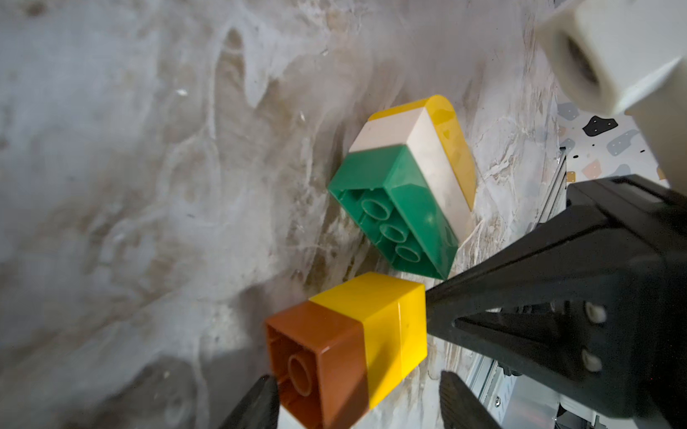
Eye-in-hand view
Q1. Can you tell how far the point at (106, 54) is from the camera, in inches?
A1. 3.0in

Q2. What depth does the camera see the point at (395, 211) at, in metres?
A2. 0.117m

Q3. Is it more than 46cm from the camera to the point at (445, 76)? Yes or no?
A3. No

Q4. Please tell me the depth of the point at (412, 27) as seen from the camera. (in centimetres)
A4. 16.4cm

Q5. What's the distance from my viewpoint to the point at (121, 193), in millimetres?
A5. 77mm

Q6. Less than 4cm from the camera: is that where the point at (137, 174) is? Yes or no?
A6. No

